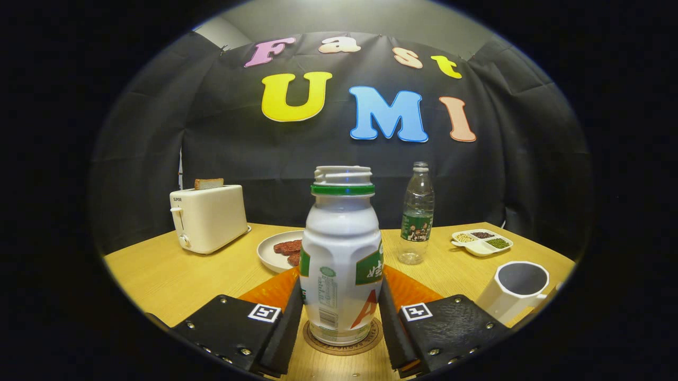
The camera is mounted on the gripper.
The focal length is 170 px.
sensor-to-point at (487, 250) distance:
29.9 centimetres
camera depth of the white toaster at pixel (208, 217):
29.3 centimetres
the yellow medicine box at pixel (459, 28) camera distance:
not in this picture
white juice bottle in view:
yes
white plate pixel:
(269, 253)
